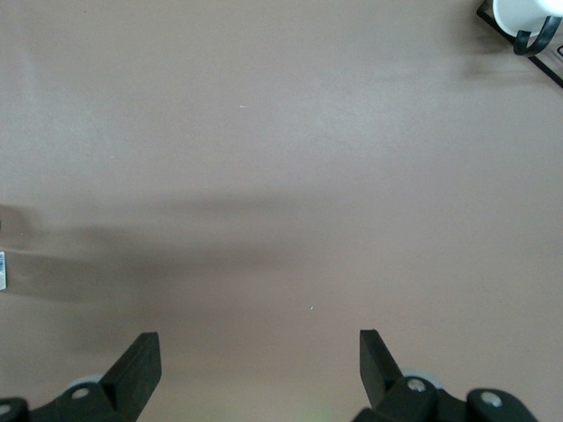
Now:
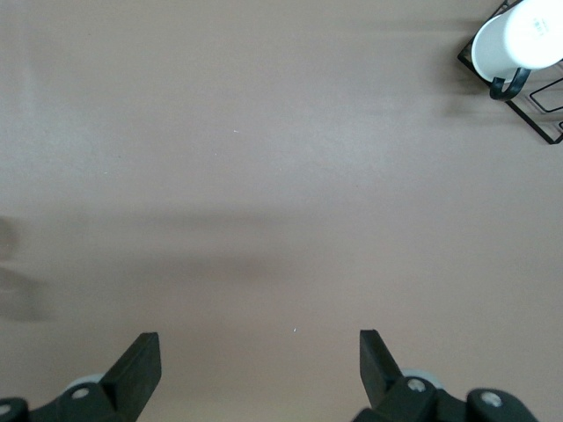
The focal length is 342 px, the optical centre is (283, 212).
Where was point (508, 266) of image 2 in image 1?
[533, 235]
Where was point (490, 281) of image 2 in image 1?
[513, 251]
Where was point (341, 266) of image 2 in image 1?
[357, 242]
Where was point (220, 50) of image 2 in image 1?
[221, 20]
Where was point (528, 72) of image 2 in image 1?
[558, 21]
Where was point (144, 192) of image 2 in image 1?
[152, 174]
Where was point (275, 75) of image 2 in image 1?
[281, 44]
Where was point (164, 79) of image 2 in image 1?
[165, 55]
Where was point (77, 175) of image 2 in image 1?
[84, 160]
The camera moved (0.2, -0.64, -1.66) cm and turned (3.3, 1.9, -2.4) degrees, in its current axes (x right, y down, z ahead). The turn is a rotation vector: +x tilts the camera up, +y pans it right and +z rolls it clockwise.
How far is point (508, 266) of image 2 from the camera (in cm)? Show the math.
In image 1: (533, 235)
Lens distortion: small
Corrected for the turn = (533, 235) rotated by (-3.3, -1.9, 2.4) degrees = (516, 264)
Shift in x = 516 - 508 = 8 px, too small to triangulate
Estimated depth ~ 60.2 cm
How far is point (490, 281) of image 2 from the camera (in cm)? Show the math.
In image 1: (513, 251)
Lens distortion: small
Corrected for the turn = (513, 251) rotated by (-3.3, -1.9, 2.4) degrees = (497, 279)
Shift in x = 497 - 490 = 7 px, too small to triangulate
Estimated depth ~ 60.6 cm
